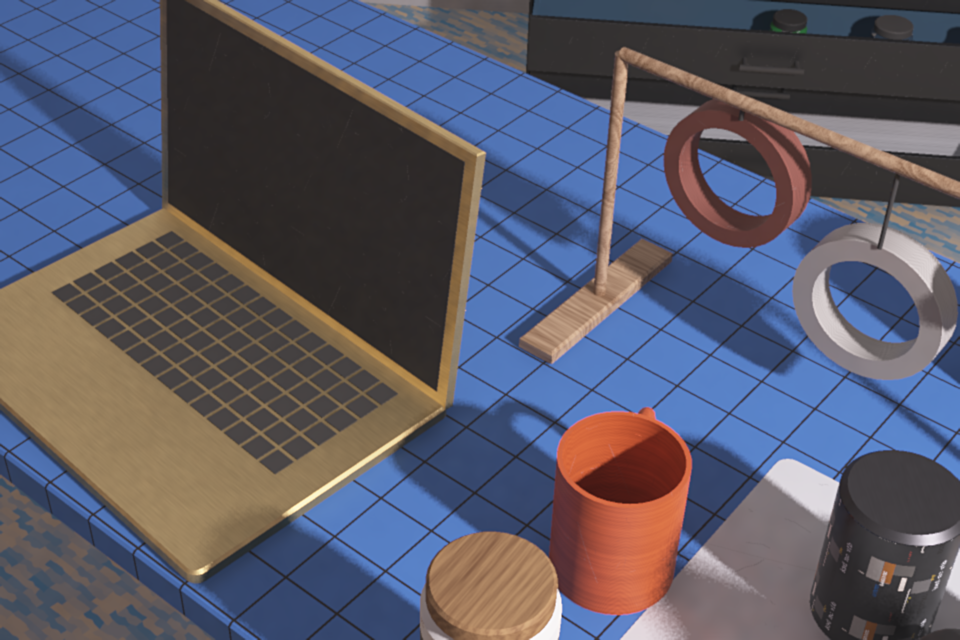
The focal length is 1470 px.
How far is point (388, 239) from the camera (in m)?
0.999
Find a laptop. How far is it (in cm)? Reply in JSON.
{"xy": [251, 299], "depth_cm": 110.5}
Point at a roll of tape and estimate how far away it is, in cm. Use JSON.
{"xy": [901, 265], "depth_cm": 92.9}
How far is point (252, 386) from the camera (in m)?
1.032
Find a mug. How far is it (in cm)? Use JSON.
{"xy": [611, 536], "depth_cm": 85.6}
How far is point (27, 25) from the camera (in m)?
1.438
